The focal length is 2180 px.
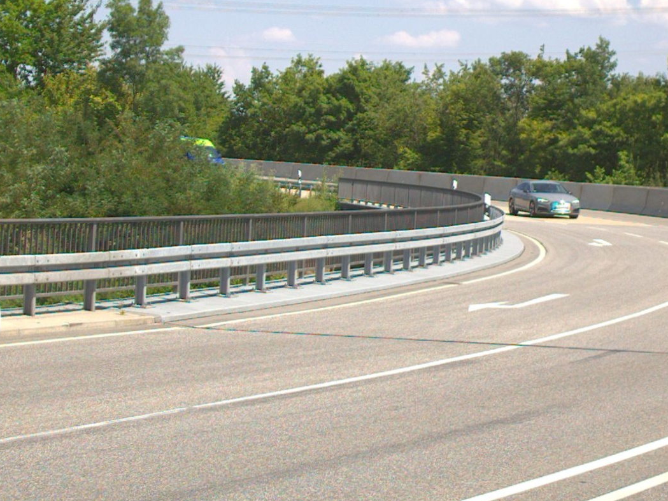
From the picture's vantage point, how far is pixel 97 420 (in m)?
15.1

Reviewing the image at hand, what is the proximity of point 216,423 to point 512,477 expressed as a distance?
323cm

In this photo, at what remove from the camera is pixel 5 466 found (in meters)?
12.7

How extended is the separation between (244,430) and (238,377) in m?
4.05

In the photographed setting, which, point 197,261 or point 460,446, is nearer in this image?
point 460,446

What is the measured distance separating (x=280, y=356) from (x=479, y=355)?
2106mm

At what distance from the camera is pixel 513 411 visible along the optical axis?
54.4 ft

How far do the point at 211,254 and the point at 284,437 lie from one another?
12732 millimetres

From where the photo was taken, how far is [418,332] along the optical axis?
24.7 meters

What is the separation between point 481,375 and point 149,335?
4.70 metres

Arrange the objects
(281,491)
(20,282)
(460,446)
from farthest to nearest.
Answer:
(20,282)
(460,446)
(281,491)

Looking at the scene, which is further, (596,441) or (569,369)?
(569,369)

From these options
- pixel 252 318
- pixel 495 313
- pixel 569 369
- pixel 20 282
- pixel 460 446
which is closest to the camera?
pixel 460 446

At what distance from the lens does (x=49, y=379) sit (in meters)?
18.0

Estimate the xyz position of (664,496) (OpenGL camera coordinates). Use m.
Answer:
(1.82, -1.35, -12.06)

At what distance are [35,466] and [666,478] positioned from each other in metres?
3.68

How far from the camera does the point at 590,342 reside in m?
24.1

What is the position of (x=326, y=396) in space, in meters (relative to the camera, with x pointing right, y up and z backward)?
(-0.06, -1.15, -17.28)

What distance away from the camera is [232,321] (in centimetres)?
2533

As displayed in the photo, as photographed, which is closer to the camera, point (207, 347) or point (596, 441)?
point (596, 441)

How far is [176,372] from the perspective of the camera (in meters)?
18.9

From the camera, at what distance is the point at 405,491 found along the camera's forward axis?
39.2 ft

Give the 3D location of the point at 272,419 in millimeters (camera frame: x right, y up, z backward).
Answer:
(-435, -1192, -15565)
